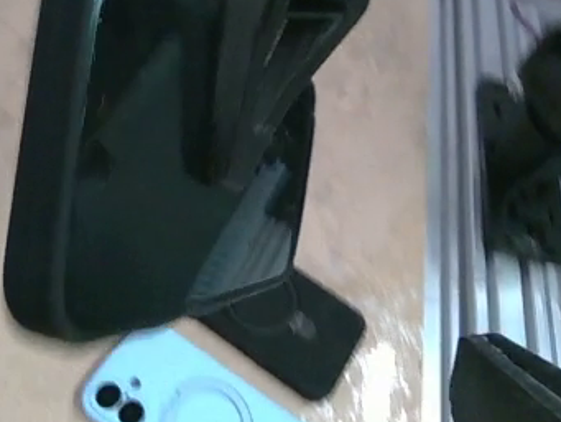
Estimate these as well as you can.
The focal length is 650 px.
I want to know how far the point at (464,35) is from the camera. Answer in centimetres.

70.1cm

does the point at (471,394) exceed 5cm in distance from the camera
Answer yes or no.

yes

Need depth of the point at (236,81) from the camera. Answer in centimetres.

14.7cm

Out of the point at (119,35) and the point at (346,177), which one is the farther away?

the point at (346,177)

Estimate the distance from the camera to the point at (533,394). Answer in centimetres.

7.9cm

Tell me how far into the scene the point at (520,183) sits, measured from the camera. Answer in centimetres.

57.8cm

